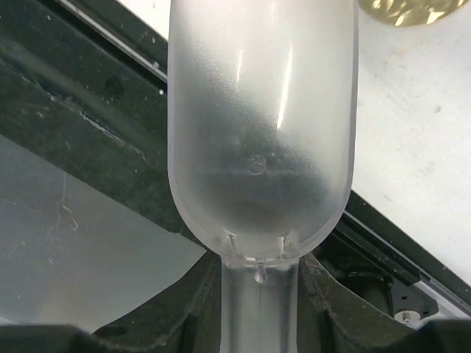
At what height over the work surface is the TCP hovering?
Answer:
6.3in
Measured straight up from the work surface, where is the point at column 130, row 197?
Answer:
0.0in
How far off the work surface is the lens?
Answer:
10.0in
